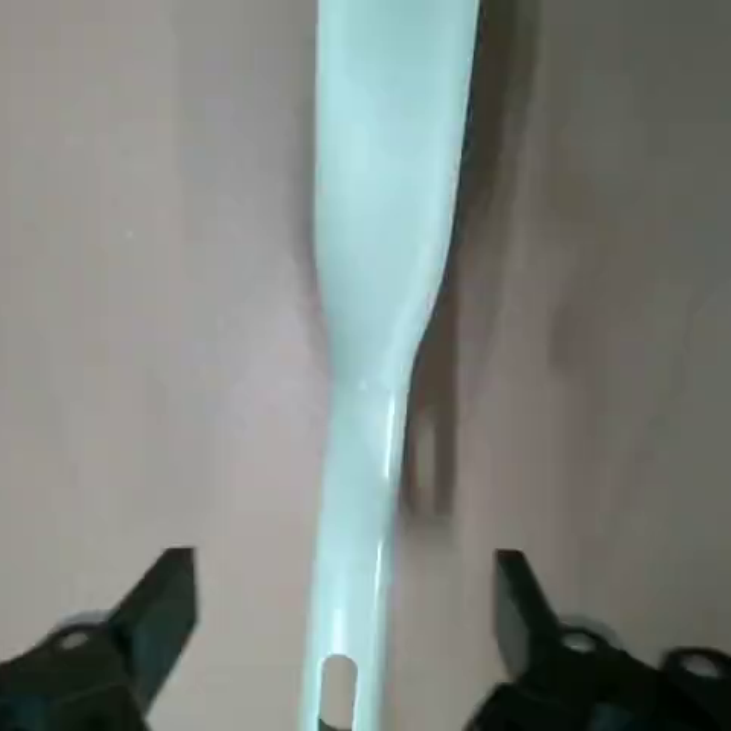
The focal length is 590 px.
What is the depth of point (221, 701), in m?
0.30
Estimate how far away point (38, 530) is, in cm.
27.6
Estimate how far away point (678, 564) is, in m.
0.24
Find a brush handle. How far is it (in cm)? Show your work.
Position in the image: (354, 549)
Opposite edges: (317, 556), (391, 562)
Apparent size = sqrt((391 - 317)^2 + (562 - 556)^2) = 74 px
True size ≈ 2.3 cm
Depth = focal length * true size / apparent size = 590 * 2.3 / 74 = 18.3 cm
